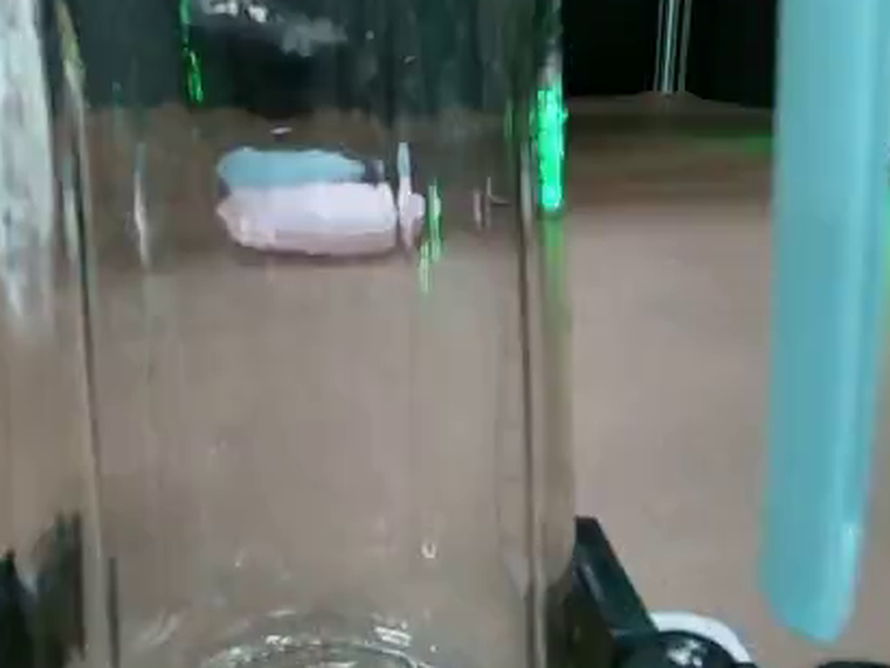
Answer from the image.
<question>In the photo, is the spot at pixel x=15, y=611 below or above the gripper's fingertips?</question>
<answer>below</answer>
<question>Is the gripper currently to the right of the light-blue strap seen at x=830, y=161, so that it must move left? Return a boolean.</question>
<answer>false</answer>
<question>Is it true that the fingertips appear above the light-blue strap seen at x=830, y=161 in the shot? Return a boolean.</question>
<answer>false</answer>
